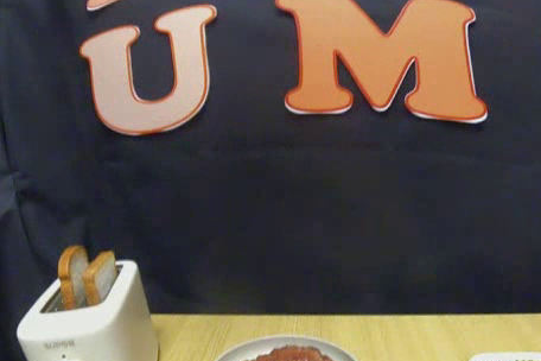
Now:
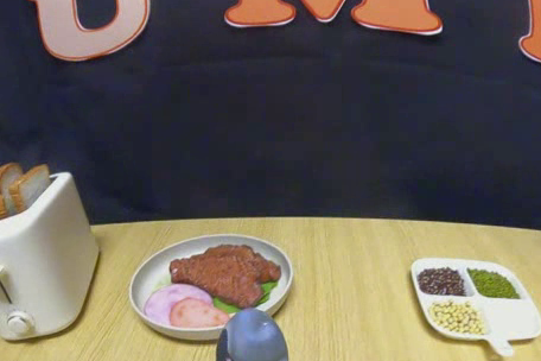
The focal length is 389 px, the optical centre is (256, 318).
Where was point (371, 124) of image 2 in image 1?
[420, 218]
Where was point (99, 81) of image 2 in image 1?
[153, 158]
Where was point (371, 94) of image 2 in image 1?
[421, 189]
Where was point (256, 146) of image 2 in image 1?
[310, 240]
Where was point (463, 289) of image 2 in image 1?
out of view
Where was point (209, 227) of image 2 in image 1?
[268, 325]
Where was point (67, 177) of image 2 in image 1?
[133, 266]
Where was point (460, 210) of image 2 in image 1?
[499, 298]
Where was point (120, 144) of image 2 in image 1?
[173, 230]
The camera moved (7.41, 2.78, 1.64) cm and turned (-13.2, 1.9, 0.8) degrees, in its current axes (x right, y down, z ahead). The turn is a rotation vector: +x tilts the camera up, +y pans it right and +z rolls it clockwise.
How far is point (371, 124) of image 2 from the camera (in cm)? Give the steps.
Match in image 1: (420, 218)
Lens distortion: too large to triangulate
Depth ≈ 55.5 cm
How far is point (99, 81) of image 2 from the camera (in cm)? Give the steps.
Match in image 1: (153, 158)
Lens distortion: too large to triangulate
Depth ≈ 56.0 cm
